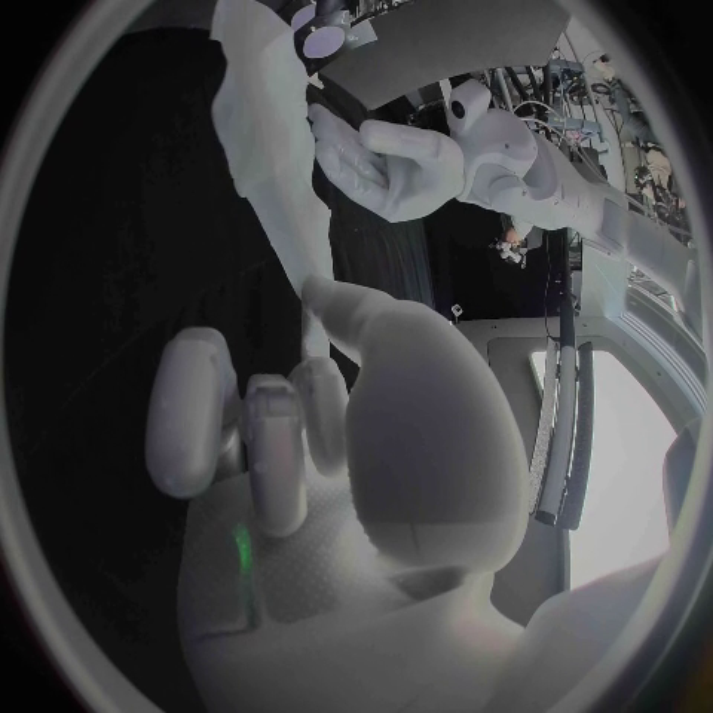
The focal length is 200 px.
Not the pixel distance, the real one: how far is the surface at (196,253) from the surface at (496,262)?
288.2 cm.
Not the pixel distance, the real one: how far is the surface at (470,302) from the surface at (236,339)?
279.6 cm.
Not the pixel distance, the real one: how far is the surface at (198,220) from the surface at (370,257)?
89.4 cm.
